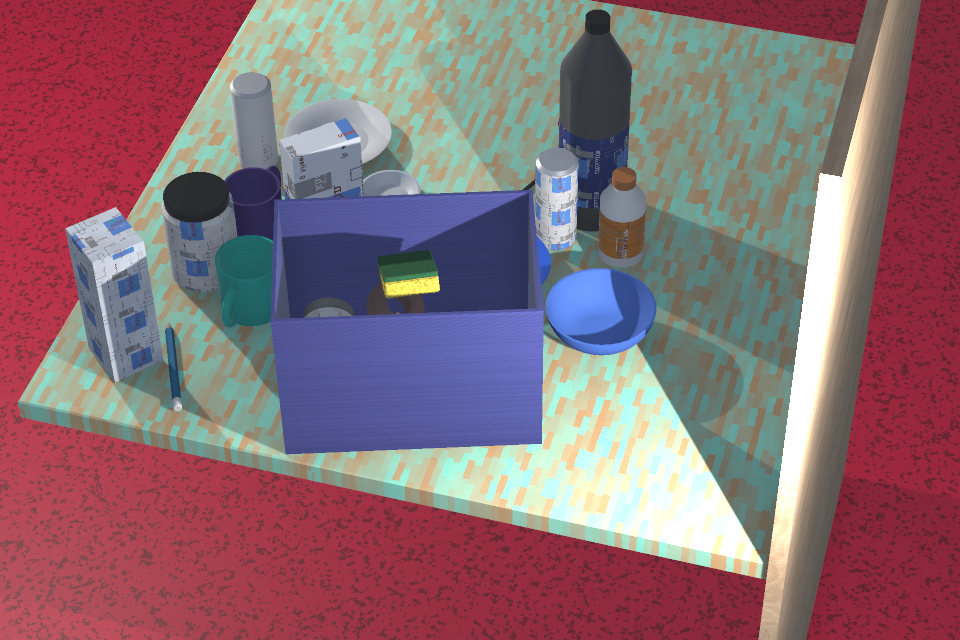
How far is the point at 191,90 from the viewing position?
14.676ft

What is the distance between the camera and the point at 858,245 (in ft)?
8.533

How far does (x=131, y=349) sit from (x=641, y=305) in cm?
62.2

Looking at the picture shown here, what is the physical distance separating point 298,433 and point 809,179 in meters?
0.800

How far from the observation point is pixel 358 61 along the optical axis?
3.067 m

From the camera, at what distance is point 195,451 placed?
258.6 centimetres

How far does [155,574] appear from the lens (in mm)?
3592

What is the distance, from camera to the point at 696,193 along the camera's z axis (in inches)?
112.80

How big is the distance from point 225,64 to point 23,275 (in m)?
1.175

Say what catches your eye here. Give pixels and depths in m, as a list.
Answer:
- bowl (600,311): 2.707 m
- pencil (173,368): 2.639 m

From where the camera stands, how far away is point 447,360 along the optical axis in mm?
2453

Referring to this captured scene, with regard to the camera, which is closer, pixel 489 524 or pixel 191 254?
pixel 191 254

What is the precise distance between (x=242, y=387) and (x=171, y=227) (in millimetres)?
220

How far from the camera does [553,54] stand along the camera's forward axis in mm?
3074

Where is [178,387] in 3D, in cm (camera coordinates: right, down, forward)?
(-36.1, 8.1, 261.9)

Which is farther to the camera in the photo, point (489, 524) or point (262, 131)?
point (489, 524)

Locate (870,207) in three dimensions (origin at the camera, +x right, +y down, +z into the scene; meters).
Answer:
(0.486, -0.140, 2.719)
